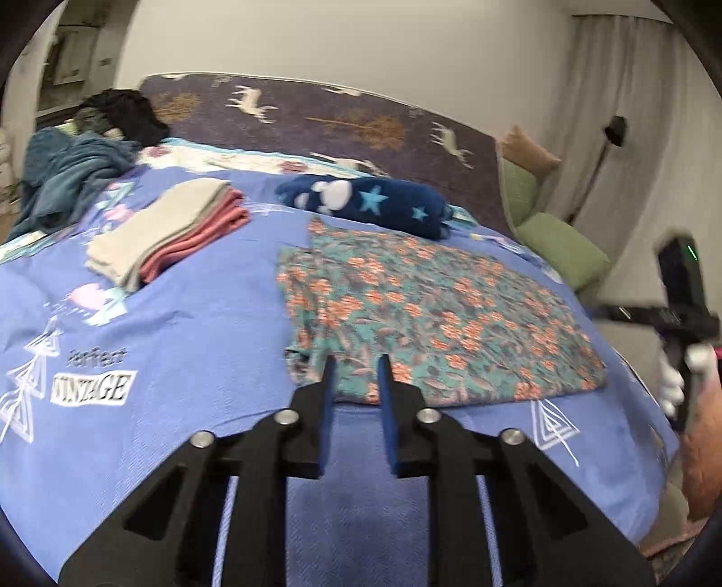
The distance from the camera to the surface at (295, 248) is 31 cm.
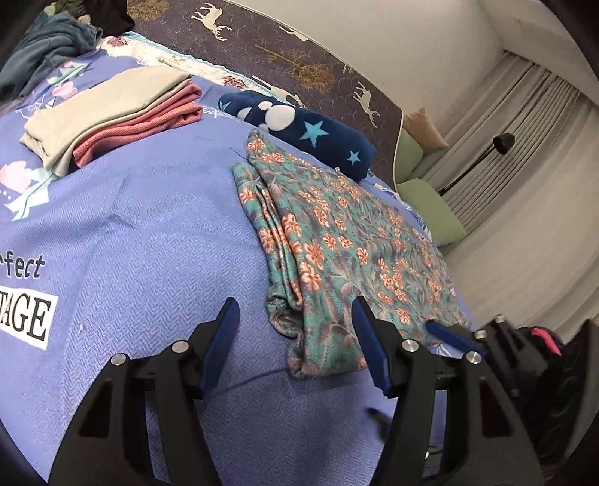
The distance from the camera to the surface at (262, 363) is 11 cm.
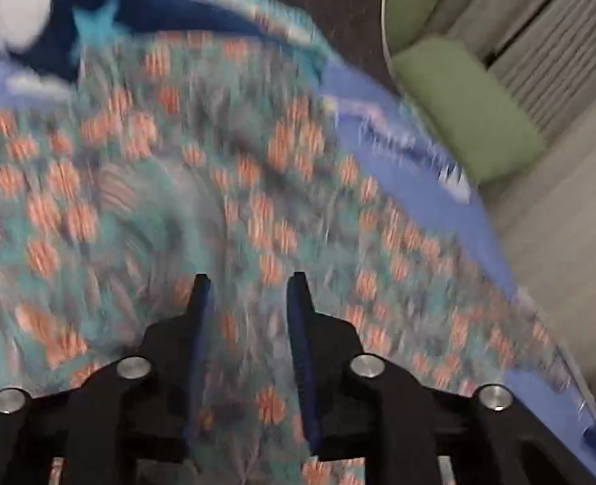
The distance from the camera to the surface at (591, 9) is 98 cm.
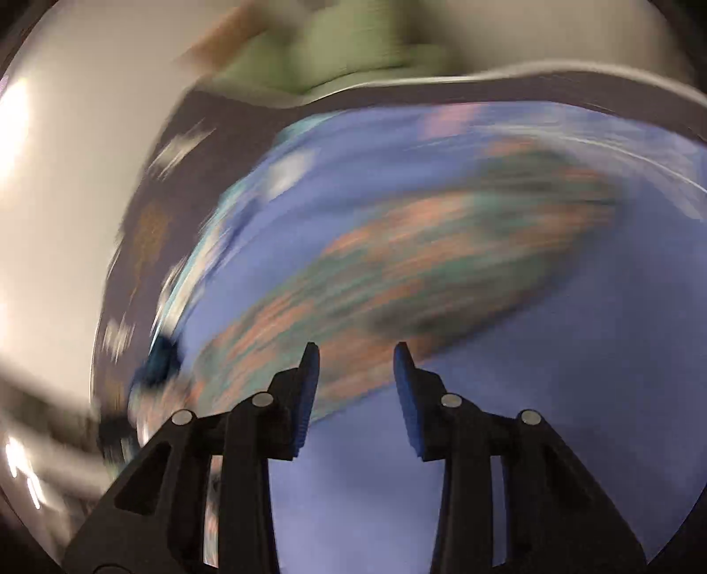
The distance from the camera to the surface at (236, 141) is 83 cm.
